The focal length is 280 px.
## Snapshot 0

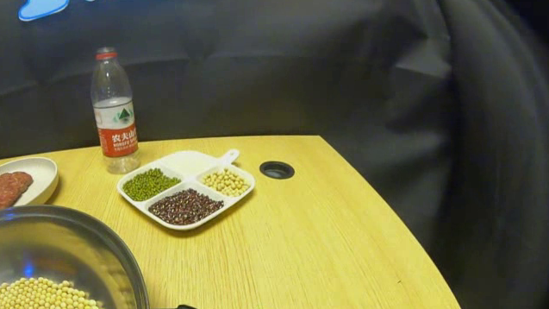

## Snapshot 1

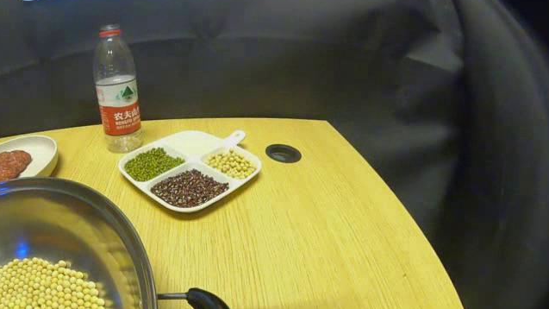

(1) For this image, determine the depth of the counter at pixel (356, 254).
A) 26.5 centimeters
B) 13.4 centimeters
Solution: A)
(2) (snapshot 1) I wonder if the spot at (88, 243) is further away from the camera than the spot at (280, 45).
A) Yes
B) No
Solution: B)
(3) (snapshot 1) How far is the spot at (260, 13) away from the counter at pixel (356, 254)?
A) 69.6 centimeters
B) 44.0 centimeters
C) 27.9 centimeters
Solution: B)
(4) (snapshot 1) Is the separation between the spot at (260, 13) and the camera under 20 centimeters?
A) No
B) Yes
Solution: A)
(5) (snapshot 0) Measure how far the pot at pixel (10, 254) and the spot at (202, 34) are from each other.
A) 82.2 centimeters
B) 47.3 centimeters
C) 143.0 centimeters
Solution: B)
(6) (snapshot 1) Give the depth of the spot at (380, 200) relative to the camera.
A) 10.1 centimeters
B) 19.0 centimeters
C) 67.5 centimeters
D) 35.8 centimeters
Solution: D)
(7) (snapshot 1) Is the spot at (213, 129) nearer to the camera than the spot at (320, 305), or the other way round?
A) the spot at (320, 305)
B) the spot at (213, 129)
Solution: A)
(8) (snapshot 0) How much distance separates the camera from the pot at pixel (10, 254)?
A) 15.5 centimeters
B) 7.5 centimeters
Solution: A)
